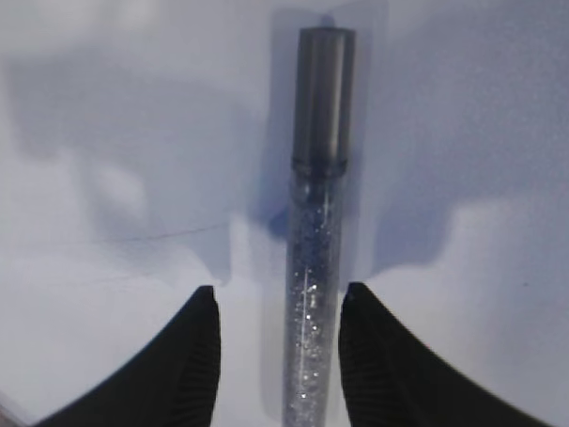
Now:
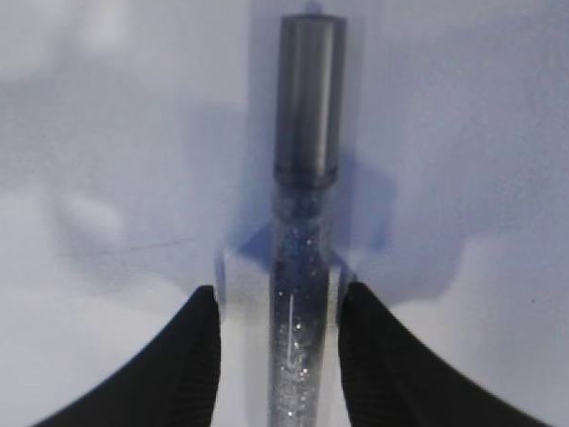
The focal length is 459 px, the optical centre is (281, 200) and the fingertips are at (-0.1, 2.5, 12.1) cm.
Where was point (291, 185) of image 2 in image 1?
[307, 175]
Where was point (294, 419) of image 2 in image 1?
[307, 395]
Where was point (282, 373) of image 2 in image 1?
[296, 350]
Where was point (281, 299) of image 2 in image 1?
[296, 279]
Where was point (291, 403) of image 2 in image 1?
[305, 378]
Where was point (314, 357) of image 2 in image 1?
[325, 335]
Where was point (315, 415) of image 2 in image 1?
[327, 391]
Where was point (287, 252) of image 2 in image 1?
[303, 235]
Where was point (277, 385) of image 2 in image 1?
[292, 361]
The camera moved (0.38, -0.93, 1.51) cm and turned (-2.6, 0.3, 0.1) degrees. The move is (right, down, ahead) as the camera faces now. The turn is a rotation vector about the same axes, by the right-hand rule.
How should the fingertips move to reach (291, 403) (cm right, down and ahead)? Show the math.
Match in image 1: (305, 378)
Lens distortion: small
Corrected for the turn = (305, 378) rotated by (2.6, -0.3, -0.1) degrees = (303, 354)
Parallax in y = 354 - 403 = -49 px
Pixels from centre = 354 - 200 = 154 px
Depth = (focal length * move down - pixels from centre * move ahead) / parallax = (459 * (-0.93) - 154 * 1.51) / (-49) = (-426.87 - 232.54) / (-49) = -659.41 / (-49) = 13.5 cm
Right of the camera = (x - centre x) * depth / focal length = (291 - 281) * 13.5 / 459 = 0.3 cm
Down from the camera = (y - centre y) * depth / focal length = (403 - 200) * 13.5 / 459 = 6.0 cm
From the fingertips = (right, down, depth) - fingertips = (0.3, 6.0, 13.5) - (-0.1, 2.5, 12.1) = (0.4, 3.5, 1.4) cm
Between the fingers? no
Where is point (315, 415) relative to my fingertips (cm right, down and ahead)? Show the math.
Match in image 1: (327, 391)
Lens distortion: small
Corrected for the turn = (327, 391) rotated by (2.6, -0.3, -0.1) degrees = (324, 367)
Parallax in y = 367 - 415 = -48 px
Pixels from centre = 367 - 200 = 167 px
Depth = (focal length * move down - pixels from centre * move ahead) / parallax = (459 * (-0.93) - 167 * 1.51) / (-48) = (-426.87 - 252.17) / (-48) = -679.04 / (-48) = 14.1 cm
Right of the camera = (x - centre x) * depth / focal length = (315 - 281) * 14.1 / 459 = 1.0 cm
Down from the camera = (y - centre y) * depth / focal length = (415 - 200) * 14.1 / 459 = 6.6 cm
From the fingertips = (right, down, depth) - fingertips = (1.0, 6.6, 14.1) - (-0.1, 2.5, 12.1) = (1.1, 4.1, 2.0) cm
Between the fingers? no
